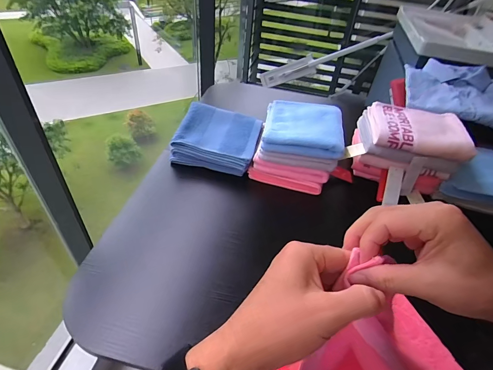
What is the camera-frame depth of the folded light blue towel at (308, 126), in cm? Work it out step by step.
Edge pixels: (263, 127), (344, 136)
Actual size across the line of sight ≈ 18.0 cm
Size in the image = √((344 − 263)² + (136 − 127)²) = 81 px
Focal length ≈ 300 px
Depth = focal length × actual size ÷ size in the image = 300 × 18.0 ÷ 81 = 66.7 cm
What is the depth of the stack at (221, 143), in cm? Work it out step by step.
Edge pixels: (176, 130), (254, 152)
Actual size across the line of sight ≈ 19.1 cm
Size in the image = √((254 − 176)² + (152 − 130)²) = 81 px
Depth = focal length × actual size ÷ size in the image = 300 × 19.1 ÷ 81 = 70.7 cm
